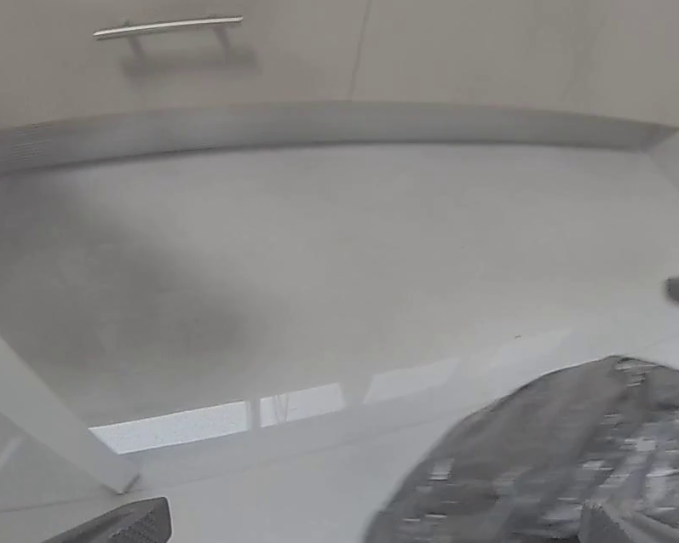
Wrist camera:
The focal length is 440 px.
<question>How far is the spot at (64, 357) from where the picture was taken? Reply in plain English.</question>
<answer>Measured from the camera, the spot at (64, 357) is 41.7 centimetres away.</answer>
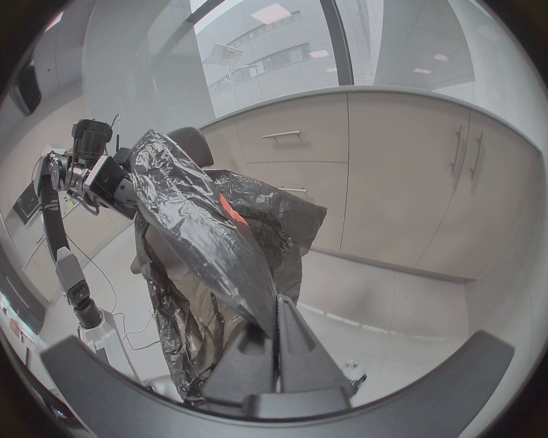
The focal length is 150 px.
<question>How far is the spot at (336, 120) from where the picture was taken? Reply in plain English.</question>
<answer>Measured from the camera, the spot at (336, 120) is 37.9 centimetres away.</answer>
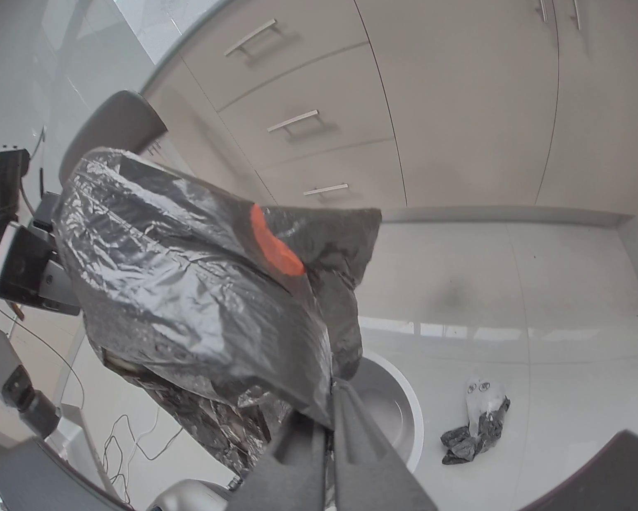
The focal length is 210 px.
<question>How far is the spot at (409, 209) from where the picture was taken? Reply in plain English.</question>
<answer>Measured from the camera, the spot at (409, 209) is 69.2 centimetres away.</answer>
